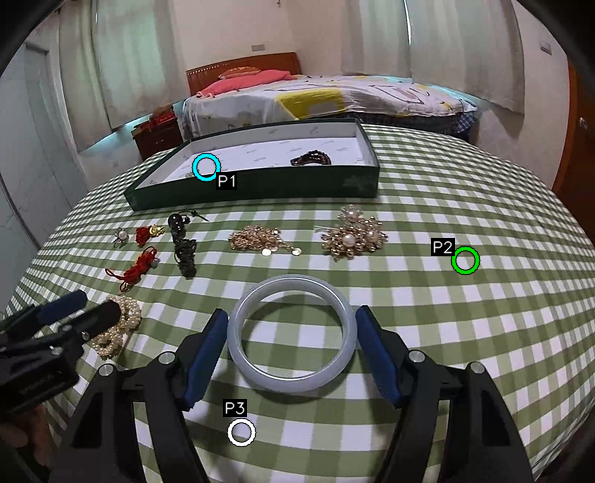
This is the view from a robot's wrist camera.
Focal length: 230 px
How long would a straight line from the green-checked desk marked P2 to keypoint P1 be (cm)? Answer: 36.7cm
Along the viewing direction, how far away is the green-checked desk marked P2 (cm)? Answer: 14.2cm
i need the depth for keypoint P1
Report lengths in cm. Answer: 33.4cm
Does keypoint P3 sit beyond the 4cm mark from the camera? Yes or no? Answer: yes
